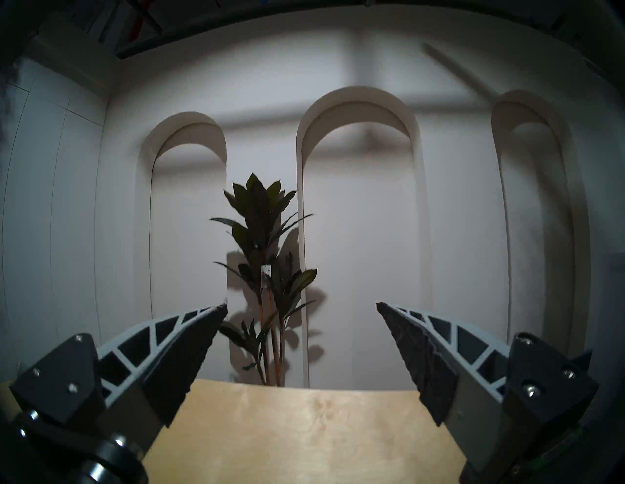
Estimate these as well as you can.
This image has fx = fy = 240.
[request] Of point (424,140) and point (328,185), which has the smaller depth? Reply in plain English.
[reply] Of point (424,140) and point (328,185), the one in front from the camera's view is point (424,140).
[request] Find the depth of point (379,350). Answer in metres. Reply in plain English.
[reply] Looking through the camera, point (379,350) is about 1.6 m away.
[request] Distance of point (354,17) from the lens, in metres? Reply in plain English.
[reply] From the viewpoint of this photo, point (354,17) is 1.5 m away.
[request] What's the camera depth reading for point (508,247), in metres? Reply in plain English.
[reply] In camera coordinates, point (508,247) has a depth of 1.5 m.
